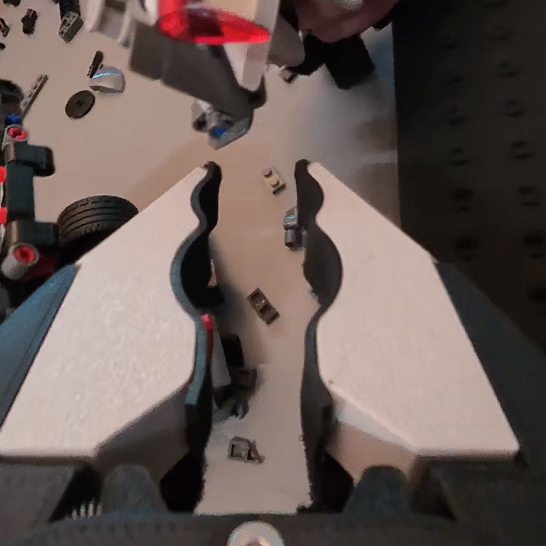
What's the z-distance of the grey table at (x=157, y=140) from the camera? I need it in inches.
That's 11.7 inches.
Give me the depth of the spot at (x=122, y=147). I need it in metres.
Estimated at 0.306 metres.
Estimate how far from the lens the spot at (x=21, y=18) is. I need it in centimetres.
Around 40.2 centimetres.
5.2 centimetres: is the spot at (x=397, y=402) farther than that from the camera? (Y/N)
Y
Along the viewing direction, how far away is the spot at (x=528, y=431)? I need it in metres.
That's 0.069 metres.
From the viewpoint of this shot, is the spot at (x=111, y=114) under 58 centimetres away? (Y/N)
Y
